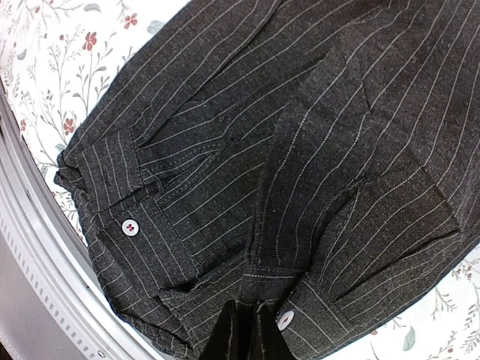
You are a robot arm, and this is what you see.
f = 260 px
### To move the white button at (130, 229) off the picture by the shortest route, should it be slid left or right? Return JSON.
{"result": "left"}

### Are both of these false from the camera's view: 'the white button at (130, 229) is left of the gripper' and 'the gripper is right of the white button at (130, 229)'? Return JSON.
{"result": "no"}

